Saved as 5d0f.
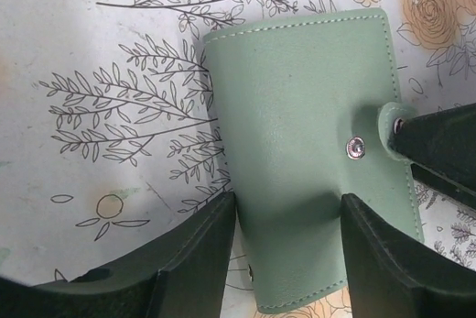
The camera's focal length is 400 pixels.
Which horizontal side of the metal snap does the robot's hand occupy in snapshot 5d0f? Left.
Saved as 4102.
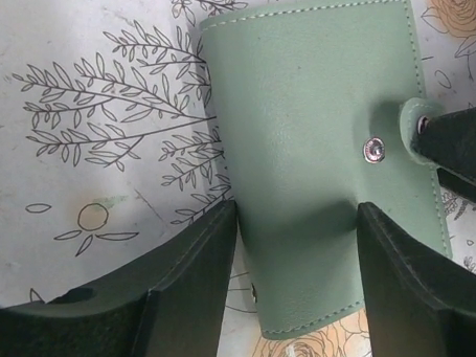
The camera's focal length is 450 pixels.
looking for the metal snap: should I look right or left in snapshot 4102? Right.
